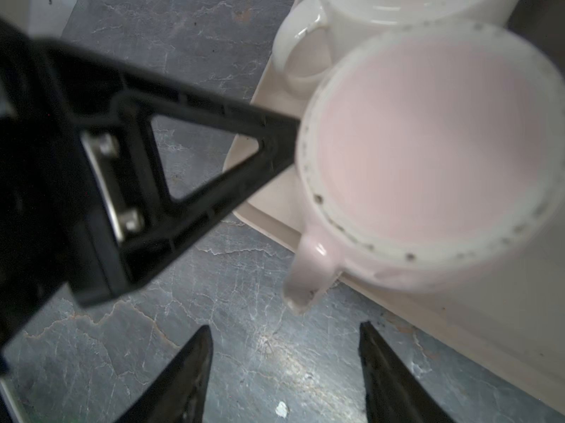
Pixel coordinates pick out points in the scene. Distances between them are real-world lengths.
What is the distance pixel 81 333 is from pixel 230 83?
10.42 inches

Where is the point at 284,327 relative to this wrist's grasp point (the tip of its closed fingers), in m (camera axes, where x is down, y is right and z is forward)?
(0.026, 0.002, 0.069)

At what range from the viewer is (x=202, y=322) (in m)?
0.189

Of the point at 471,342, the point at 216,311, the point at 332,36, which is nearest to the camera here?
the point at 332,36

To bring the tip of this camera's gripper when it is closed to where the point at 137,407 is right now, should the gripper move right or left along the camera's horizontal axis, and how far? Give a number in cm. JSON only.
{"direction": "left", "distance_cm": 3.6}

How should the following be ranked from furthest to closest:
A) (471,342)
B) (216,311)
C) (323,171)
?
(216,311), (471,342), (323,171)

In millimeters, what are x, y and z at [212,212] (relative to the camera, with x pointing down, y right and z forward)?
(0, -25, 86)

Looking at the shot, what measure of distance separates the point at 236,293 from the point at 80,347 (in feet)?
0.598

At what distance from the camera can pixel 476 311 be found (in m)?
0.127

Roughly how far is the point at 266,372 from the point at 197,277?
8.3 cm

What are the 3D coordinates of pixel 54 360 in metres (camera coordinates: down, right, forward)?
(0.140, -0.231, 0.249)

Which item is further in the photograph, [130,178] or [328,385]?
[328,385]

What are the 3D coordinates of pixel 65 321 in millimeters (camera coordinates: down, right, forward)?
(104, -220, 249)

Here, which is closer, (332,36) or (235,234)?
(332,36)

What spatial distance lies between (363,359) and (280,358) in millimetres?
86

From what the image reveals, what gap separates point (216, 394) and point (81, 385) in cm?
15.2

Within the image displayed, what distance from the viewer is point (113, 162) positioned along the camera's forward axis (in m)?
0.068

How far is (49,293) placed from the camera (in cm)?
6.4

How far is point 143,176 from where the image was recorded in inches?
2.94

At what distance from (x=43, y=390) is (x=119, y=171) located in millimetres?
319

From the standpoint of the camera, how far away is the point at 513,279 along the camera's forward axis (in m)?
0.123

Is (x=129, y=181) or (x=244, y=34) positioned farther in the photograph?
(x=244, y=34)

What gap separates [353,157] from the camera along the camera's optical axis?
0.061 meters

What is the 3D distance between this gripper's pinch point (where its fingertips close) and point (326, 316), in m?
0.068

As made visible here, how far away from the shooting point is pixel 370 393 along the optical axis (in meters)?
0.088

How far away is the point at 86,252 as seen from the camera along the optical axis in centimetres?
6.7

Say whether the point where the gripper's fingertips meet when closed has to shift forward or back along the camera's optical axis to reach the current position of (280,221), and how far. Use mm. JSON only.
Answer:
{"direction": "forward", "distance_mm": 76}
